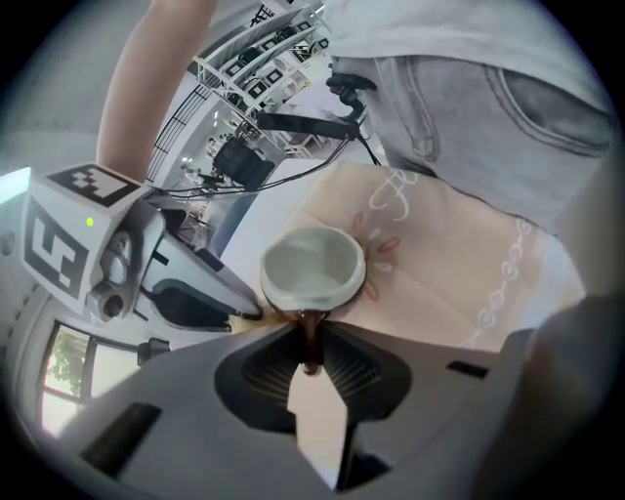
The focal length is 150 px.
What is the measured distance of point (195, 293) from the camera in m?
0.10

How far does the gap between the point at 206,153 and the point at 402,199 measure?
4.82 m

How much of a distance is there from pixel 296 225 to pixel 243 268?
0.19 m

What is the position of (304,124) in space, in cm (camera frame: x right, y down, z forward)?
(-0.6, -13.1, 12.6)

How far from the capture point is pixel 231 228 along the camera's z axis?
1.628 feet

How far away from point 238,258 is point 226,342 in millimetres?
364

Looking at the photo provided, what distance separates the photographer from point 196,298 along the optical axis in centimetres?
9.8

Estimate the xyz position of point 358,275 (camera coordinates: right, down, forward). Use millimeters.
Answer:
(42, 23, 121)

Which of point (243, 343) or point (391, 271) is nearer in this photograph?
point (243, 343)

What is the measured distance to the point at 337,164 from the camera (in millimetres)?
264

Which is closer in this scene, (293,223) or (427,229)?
(427,229)

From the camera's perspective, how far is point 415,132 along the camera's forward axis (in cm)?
10.0

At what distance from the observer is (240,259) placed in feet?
1.25

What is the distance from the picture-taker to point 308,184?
0.988 ft

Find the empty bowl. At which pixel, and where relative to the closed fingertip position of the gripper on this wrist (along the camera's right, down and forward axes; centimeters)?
(312, 267), offset (-0.5, -3.7, 2.7)

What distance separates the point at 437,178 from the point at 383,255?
0.12 m

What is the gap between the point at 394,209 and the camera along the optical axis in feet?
0.55

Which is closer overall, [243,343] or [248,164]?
[243,343]
